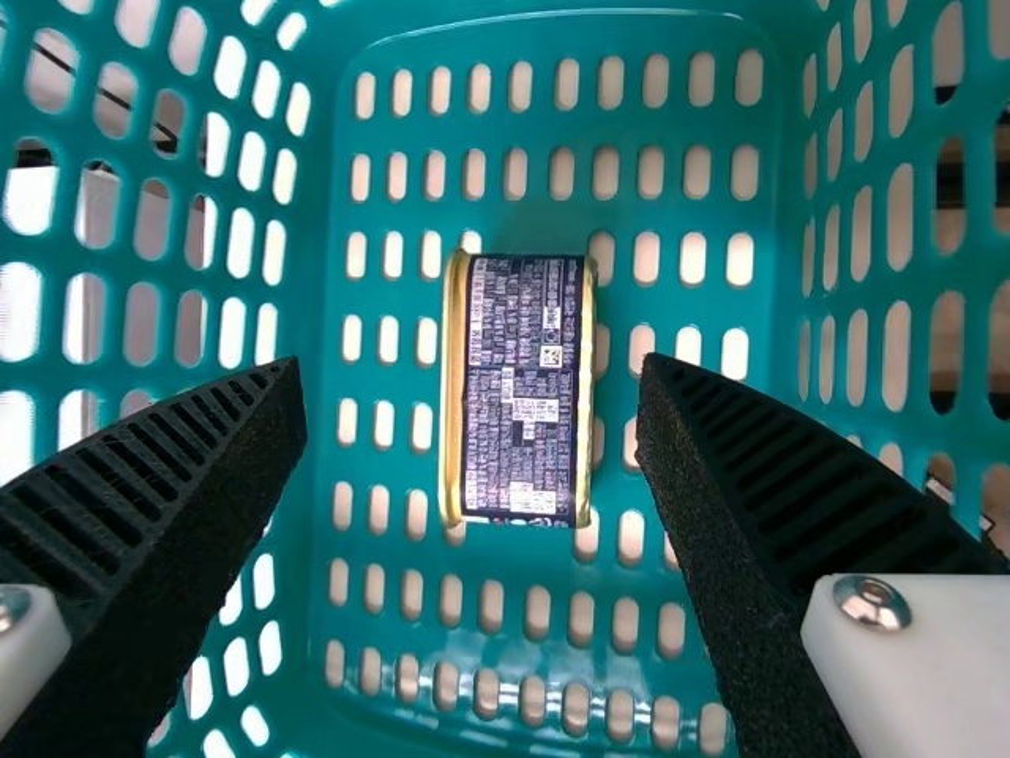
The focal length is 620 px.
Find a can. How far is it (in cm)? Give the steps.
Pixel: (524, 392)
Edges: (518, 256), (518, 523)
Size in the image = 523 − 256 = 267 px
Physical size ≈ 9.0 cm
Depth = focal length × physical size ÷ size in the image = 620 × 9.0 ÷ 267 = 20.9 cm
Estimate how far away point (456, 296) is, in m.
0.207
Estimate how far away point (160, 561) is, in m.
0.081
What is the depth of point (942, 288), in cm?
14.8
